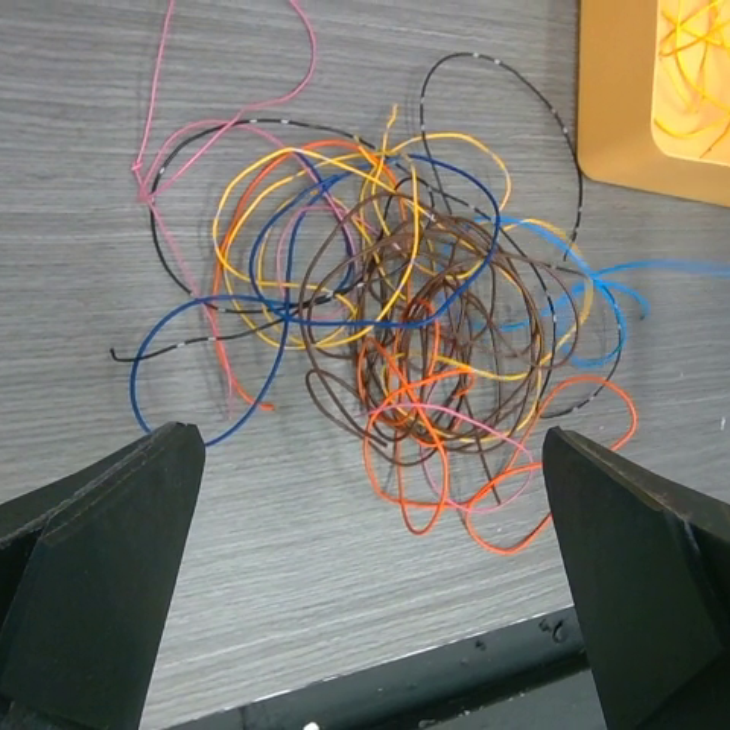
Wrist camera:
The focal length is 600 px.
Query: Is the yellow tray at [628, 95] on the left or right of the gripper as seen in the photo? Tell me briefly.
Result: Hmm, right.
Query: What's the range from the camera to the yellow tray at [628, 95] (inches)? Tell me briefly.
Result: 12.4 in.
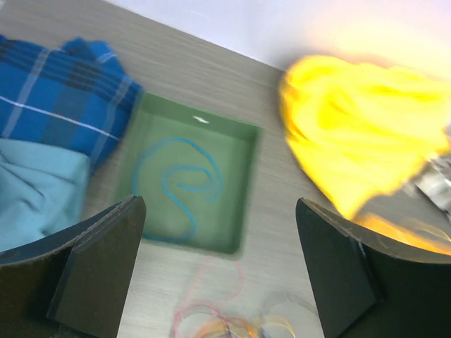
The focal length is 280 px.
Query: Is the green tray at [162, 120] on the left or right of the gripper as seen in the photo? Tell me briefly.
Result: Hmm, left.
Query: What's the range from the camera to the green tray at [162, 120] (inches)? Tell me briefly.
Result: 17.5 in.
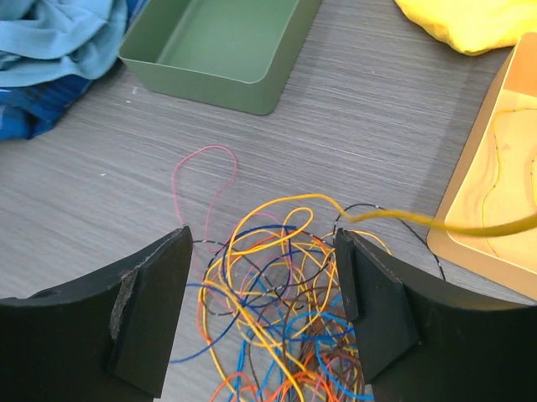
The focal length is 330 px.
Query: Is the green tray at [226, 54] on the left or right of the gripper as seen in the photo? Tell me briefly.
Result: Hmm, left.
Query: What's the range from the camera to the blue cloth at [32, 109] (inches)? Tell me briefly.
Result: 15.3 in.
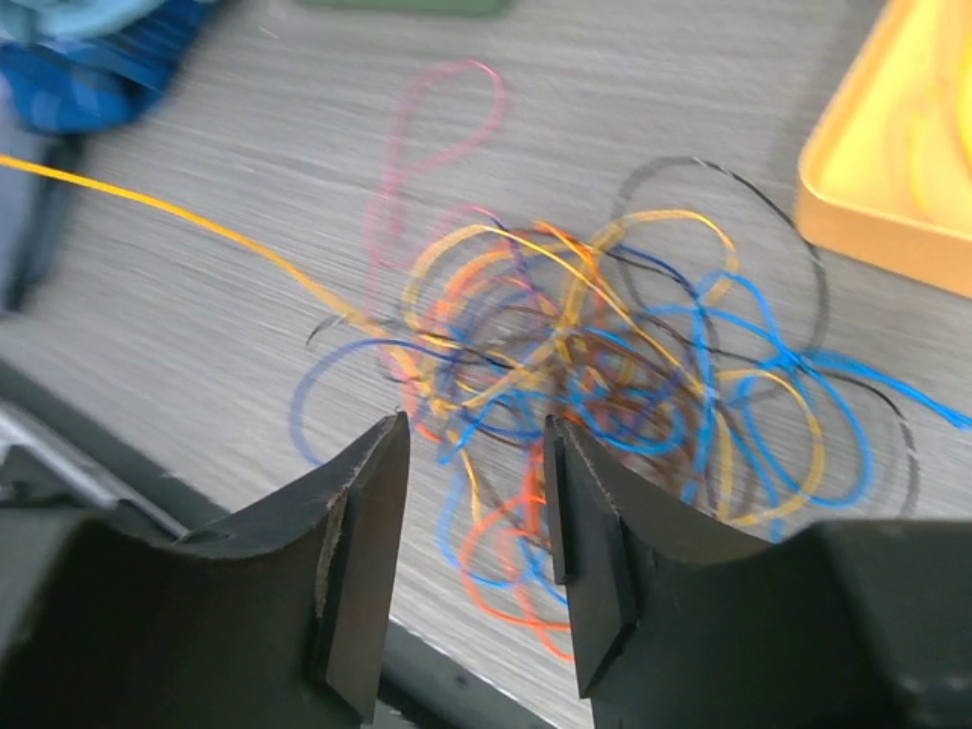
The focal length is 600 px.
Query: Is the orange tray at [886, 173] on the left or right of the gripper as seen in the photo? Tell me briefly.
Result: Hmm, right.
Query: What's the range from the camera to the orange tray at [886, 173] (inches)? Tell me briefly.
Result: 10.3 in.
